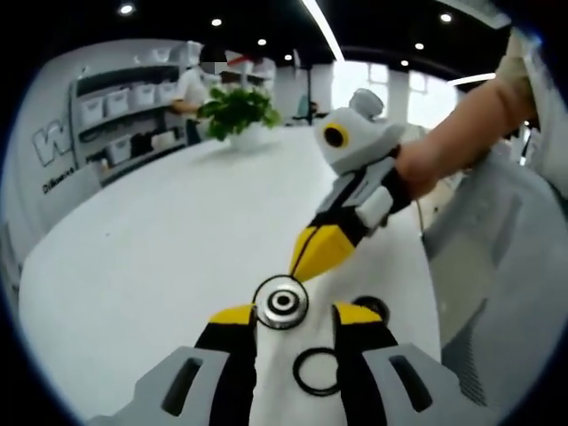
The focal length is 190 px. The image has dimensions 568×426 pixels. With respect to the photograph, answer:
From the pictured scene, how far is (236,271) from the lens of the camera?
0.218m

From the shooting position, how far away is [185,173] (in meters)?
0.569

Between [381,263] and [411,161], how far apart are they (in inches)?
5.19

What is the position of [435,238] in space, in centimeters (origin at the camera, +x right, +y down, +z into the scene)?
(23.3, 3.2, 23.9)

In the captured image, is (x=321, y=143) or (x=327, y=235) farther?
(x=321, y=143)

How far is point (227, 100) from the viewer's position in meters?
0.627

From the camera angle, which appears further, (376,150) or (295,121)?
(295,121)

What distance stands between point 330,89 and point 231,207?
5.064m

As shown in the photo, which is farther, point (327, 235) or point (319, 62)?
point (319, 62)

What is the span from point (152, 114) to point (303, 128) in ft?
6.889

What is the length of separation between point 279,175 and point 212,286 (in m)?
0.357

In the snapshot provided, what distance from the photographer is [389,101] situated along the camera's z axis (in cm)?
364.1

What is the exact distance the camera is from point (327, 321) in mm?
161

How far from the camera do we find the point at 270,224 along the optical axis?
0.301 metres

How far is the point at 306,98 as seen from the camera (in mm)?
1729

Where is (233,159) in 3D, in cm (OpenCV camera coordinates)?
(-21.5, -22.2, 66.5)

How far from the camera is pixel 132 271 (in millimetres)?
201

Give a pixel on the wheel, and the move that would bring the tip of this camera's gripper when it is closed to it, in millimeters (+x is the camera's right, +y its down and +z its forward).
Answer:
(282,303), offset (-11, 18, 44)
